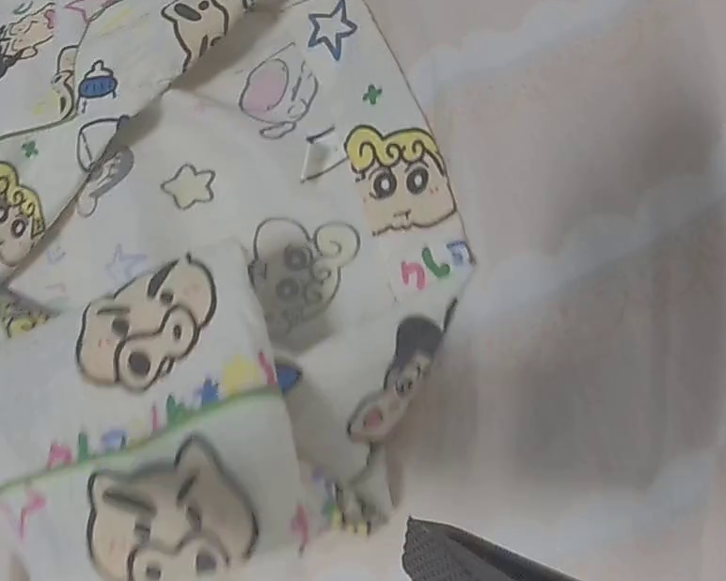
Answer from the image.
Identify the one closer to the camera: point <516, 489> or point <23, 121>.
Point <516, 489>.

what depth is point <568, 292> at
160 mm.

Guess how far point <474, 57> is from the lens.
175 mm.

Is point <320, 558> at less than 100 mm from the camera? True or false?
False.

I need to know: is point <78, 193> over 90 mm from the camera? True or false?
True.

depth of point <380, 52>
180 mm.

How far off is point <516, 489> from point <320, 558>?
66 mm.

